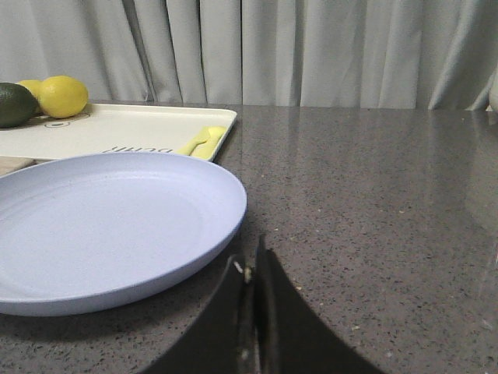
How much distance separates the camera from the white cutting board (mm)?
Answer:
It's roughly 581mm from the lens.
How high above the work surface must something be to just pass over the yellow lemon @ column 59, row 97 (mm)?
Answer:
It reaches 61mm.
